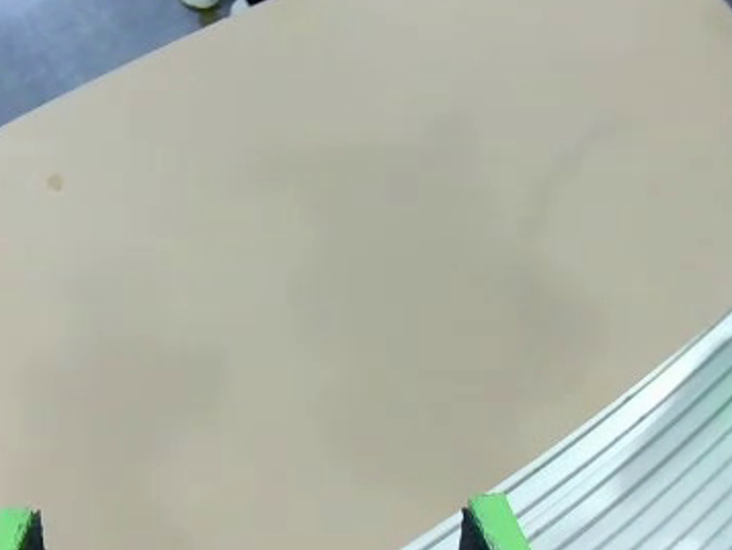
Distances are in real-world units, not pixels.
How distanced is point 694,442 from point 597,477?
0.479 feet

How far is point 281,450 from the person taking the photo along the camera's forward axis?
66.3 cm

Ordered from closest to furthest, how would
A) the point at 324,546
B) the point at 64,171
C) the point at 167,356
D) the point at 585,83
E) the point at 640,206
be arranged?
the point at 324,546 → the point at 167,356 → the point at 64,171 → the point at 640,206 → the point at 585,83

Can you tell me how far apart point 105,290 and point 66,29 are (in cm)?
149.8

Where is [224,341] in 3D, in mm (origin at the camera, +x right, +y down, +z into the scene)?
(-133, 63, 696)

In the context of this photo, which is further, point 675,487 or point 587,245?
point 675,487

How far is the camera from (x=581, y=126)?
847 millimetres

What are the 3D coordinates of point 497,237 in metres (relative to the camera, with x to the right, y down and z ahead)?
(0.138, -0.040, 0.776)

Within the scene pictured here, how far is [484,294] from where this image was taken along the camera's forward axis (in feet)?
2.46

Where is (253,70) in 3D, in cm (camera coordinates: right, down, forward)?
(-12.4, -23.4, 82.4)

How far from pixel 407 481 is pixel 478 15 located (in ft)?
1.88

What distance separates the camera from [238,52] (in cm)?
83.2

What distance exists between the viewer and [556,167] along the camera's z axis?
82.0 centimetres

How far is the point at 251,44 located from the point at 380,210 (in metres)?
0.26

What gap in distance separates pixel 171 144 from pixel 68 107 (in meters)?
0.13

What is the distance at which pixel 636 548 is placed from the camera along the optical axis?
80.3 centimetres

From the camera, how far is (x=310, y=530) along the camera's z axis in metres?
0.64

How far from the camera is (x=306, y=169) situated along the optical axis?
2.555 feet

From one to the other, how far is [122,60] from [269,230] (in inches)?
53.29

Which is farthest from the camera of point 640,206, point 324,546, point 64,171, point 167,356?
point 640,206

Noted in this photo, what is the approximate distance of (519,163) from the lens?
0.81 metres

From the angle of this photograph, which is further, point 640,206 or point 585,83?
point 585,83

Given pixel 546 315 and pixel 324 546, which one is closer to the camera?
pixel 324 546
